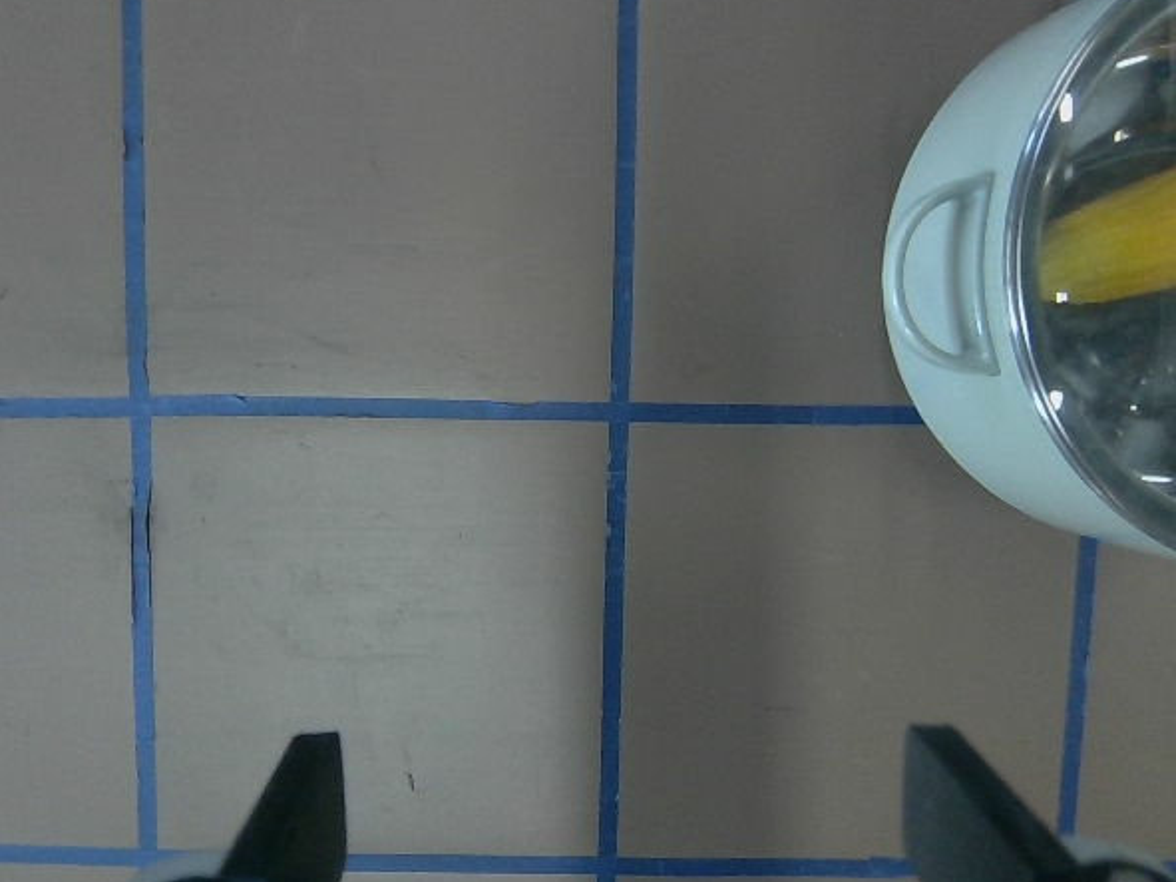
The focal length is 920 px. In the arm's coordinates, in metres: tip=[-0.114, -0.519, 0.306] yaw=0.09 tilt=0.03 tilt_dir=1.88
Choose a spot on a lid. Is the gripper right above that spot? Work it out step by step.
Lid: at (1093, 202)
Spot straight below the gripper: (574, 490)
Error right in the image: about 0.214 m
Error up in the image: about 0.129 m
Image right, in the arm's axes = (cos(yaw), sin(yaw)) = (cos(0.09), sin(0.09)) = (0.996, 0.090)
Image up, in the arm's axes = (-sin(yaw), cos(yaw)) = (-0.090, 0.996)
Move = error right * image right + error up * image up = 0.214 * (0.996, 0.090) + 0.129 * (-0.090, 0.996) = (0.202, 0.148) m
New position = tip + move = (-0.114, -0.519) + (0.202, 0.148) = (0.088, -0.371) m
Distance to move = sqrt(0.202^2 + 0.148^2) = 0.250 m
Lined up (within 0.02 m)? 0.250 >= 0.02, so no
